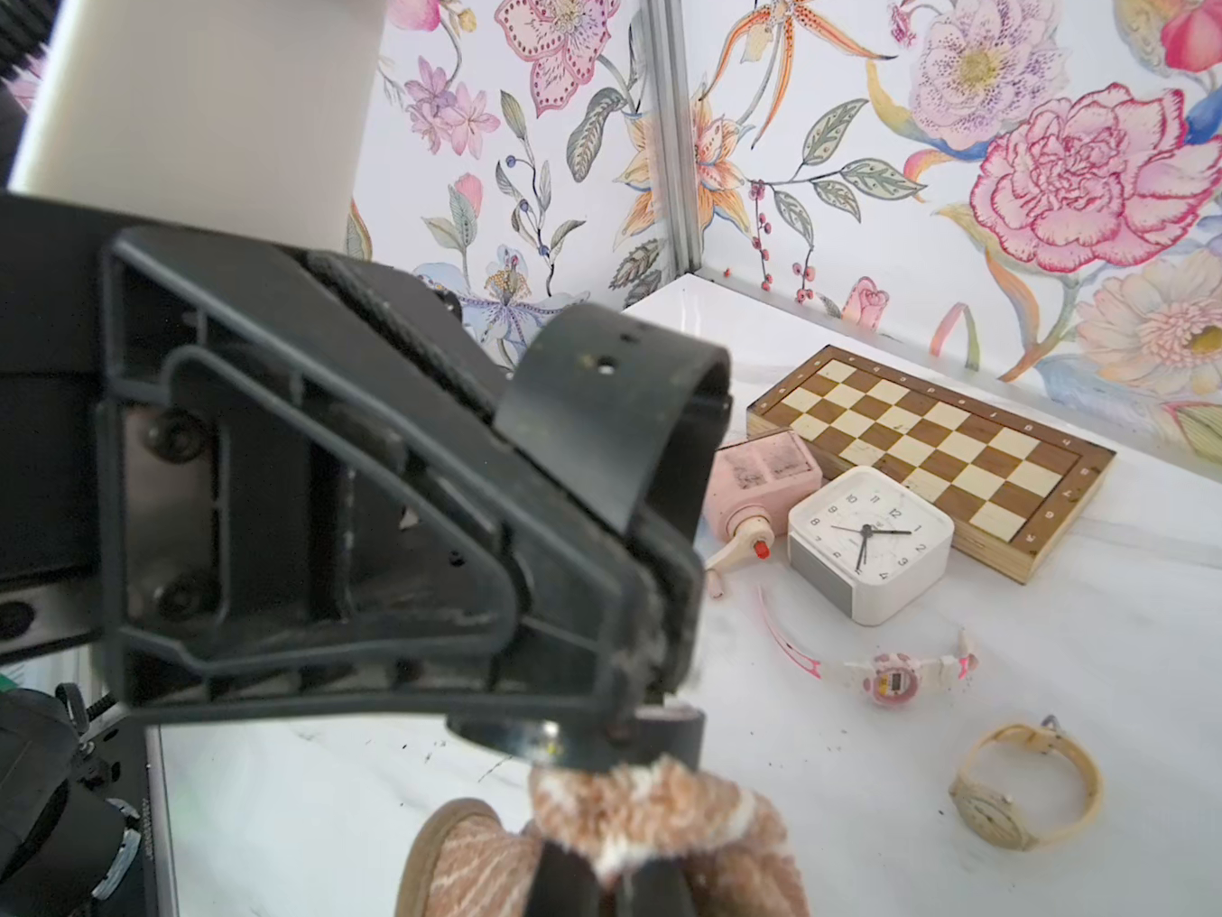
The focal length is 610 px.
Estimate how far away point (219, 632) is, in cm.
8.0
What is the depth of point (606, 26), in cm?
69.4
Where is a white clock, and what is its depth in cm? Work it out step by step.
Pixel: (870, 540)
Edges: (823, 593), (910, 490)
Span in pixels = sqrt((910 - 823)**2 + (593 - 490)**2) = 135 px
Physical span ~ 9.6 cm
Distance from the camera = focal length * physical span / span in pixels = 610 * 9.6 / 135 = 43.4 cm
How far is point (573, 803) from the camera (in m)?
0.074
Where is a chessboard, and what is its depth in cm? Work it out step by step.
Pixel: (1003, 472)
Edges: (791, 373), (1073, 520)
Span in pixels = sqrt((1073 - 791)**2 + (520 - 373)**2) = 318 px
Physical span ~ 24.2 cm
Distance from the camera = focal length * physical span / span in pixels = 610 * 24.2 / 318 = 46.4 cm
